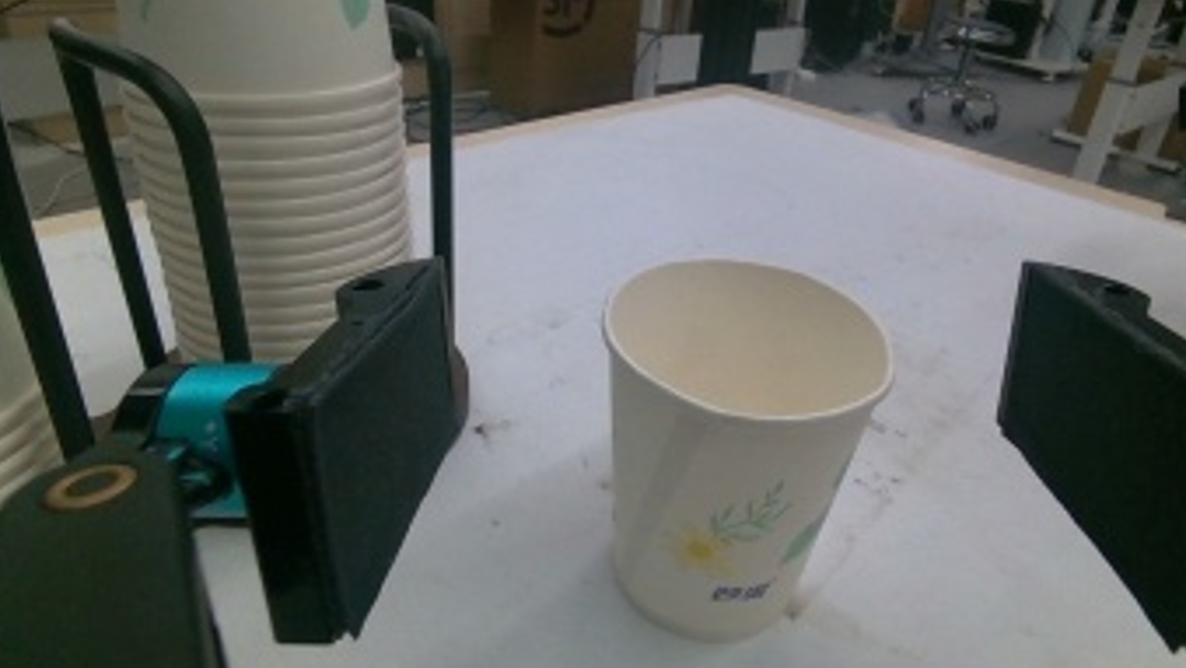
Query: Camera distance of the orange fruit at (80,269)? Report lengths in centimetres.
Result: orange fruit not visible
